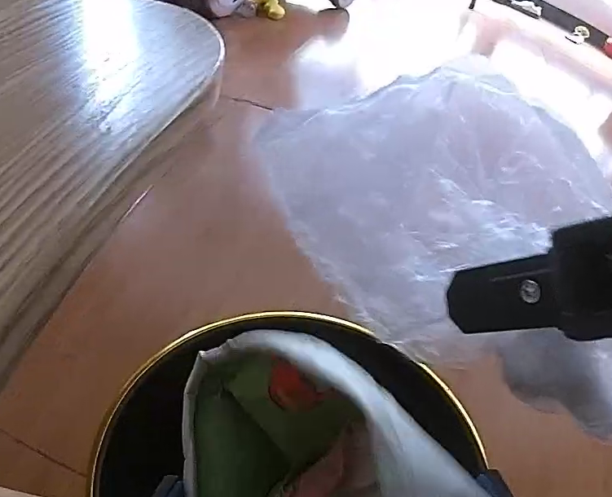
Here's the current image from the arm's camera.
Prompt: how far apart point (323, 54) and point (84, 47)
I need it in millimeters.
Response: about 1253 millimeters

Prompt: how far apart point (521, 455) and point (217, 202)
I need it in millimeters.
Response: about 600 millimeters

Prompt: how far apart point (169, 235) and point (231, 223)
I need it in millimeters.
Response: about 99 millimeters

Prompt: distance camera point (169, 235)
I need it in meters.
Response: about 0.740 meters

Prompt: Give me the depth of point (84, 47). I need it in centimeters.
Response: about 18.7 centimeters

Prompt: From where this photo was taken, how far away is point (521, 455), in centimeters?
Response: about 58.3 centimeters

